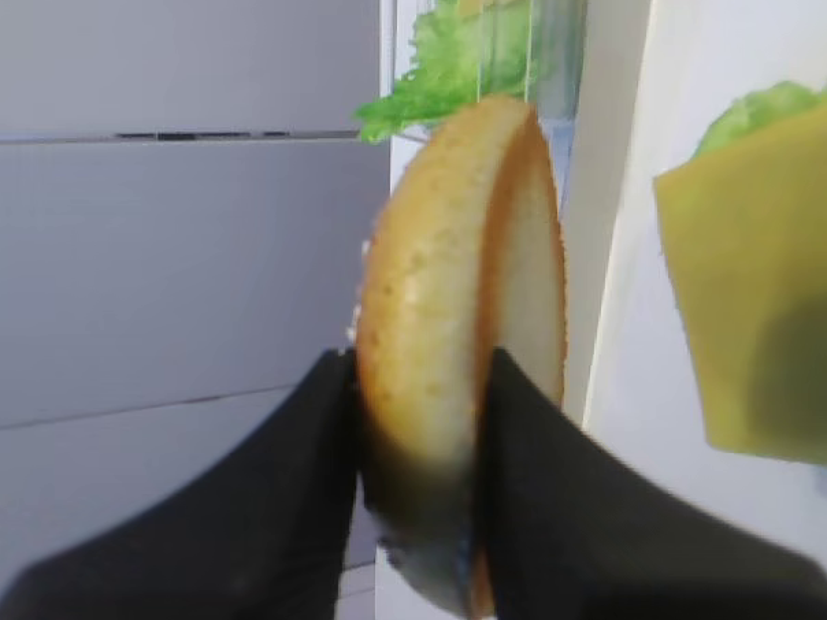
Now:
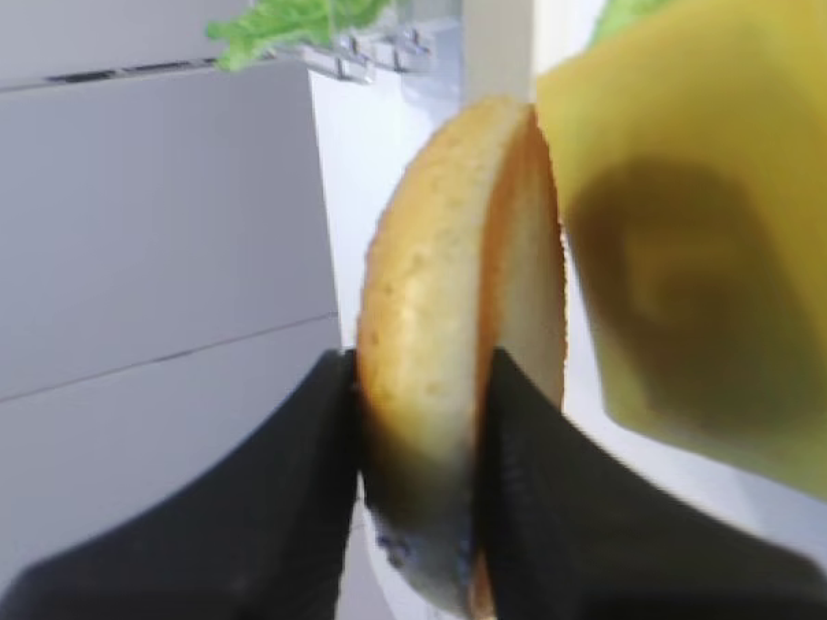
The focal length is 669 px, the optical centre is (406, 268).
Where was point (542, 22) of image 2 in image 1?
[643, 127]
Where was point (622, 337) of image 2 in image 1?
[728, 372]
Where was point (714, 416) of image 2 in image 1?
[810, 432]
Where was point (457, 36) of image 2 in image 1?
[569, 134]
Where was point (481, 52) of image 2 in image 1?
[589, 147]
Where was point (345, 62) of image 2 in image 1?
hidden
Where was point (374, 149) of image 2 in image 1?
hidden
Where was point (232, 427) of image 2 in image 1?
hidden
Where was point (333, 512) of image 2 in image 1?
on the gripper
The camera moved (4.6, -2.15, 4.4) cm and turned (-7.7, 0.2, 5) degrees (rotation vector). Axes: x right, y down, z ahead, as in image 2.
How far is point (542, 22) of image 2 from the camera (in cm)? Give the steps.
Same point in image 1: (643, 127)
Lens distortion: small
Without the rotation = (643, 127) rotated by (7.7, -0.2, -5) degrees = (632, 9)
Parallax in x = 632 - 542 = 90 px
Pixels from centre = 632 - 406 = 226 px
Depth = (focal length · move right - pixels from centre · move ahead) / parallax = (669 · 4.6 - 226 · 4.4) / 90 = (3077.4 - 994.4) / 90 = 2083 / 90 = 23.1 cm
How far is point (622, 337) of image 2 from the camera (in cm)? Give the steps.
Same point in image 1: (728, 372)
Lens distortion: small
Without the rotation = (728, 372) rotated by (7.7, -0.2, -5) degrees = (726, 253)
Parallax in x = 726 - 622 = 104 px
Pixels from centre = 726 - 406 = 320 px
Depth = (focal length · move right - pixels from centre · move ahead) / parallax = (669 · 4.6 - 320 · 4.4) / 104 = (3077.4 - 1408) / 104 = 1669.4 / 104 = 16.1 cm
